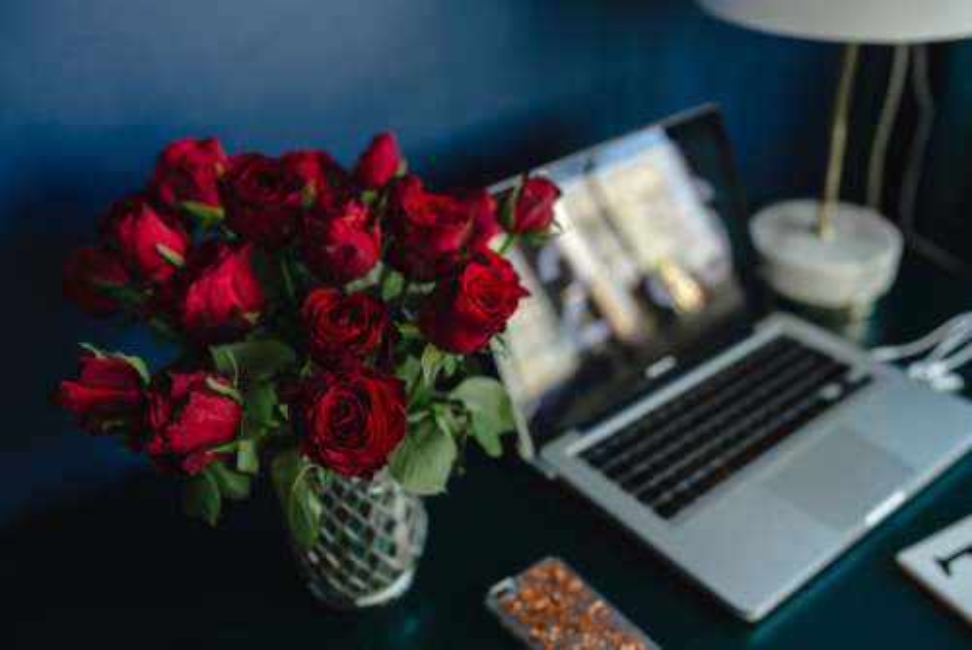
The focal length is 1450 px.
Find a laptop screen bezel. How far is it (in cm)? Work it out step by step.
Pixel: (724, 205)
Opposite edges: (595, 423), (700, 108)
Apparent size = √((700 − 595)² + (423 − 108)²) = 332 px
Real size ≈ 28.2 cm
Distance = focal length × real size ÷ apparent size = 1450 × 28.2 ÷ 332 = 123.2 cm
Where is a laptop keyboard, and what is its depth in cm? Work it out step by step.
Pixel: (722, 425)
Opposite edges: (613, 481), (840, 362)
Apparent size = √((840 − 613)² + (481 − 362)²) = 256 px
Real size ≈ 20.1 cm
Distance = focal length × real size ÷ apparent size = 1450 × 20.1 ÷ 256 = 113.8 cm
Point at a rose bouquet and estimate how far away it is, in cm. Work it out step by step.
Pixel: (302, 322)
Opposite edges: (84, 345), (523, 294)
Apparent size = √((523 − 84)² + (345 − 294)²) = 442 px
Real size ≈ 27.2 cm
Distance = focal length × real size ÷ apparent size = 1450 × 27.2 ÷ 442 = 89.2 cm
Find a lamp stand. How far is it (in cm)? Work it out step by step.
Pixel: (829, 232)
Opposite edges: (825, 308), (846, 45)
Apparent size = √((846 − 825)² + (308 − 45)²) = 264 px
Real size ≈ 23.4 cm
Distance = focal length × real size ÷ apparent size = 1450 × 23.4 ÷ 264 = 128.5 cm
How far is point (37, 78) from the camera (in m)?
0.981
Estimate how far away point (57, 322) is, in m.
1.053
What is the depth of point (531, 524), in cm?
107.3
